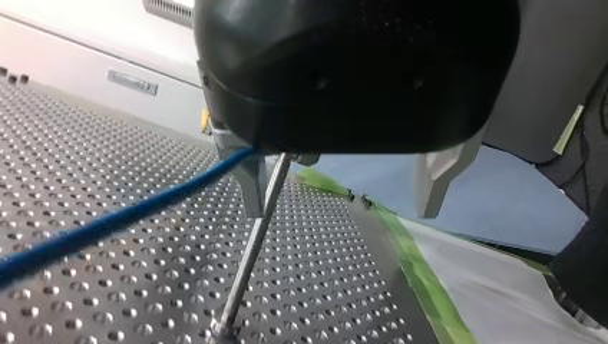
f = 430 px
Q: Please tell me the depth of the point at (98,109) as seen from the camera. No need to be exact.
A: 610 mm
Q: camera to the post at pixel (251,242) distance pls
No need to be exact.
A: 232 mm
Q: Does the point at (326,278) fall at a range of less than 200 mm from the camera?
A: no
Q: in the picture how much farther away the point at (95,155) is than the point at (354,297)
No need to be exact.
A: 94 mm
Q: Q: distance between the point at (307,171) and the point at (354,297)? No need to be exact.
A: 364 mm
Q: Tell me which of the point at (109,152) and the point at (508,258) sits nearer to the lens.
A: the point at (109,152)
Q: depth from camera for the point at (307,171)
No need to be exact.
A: 686 mm
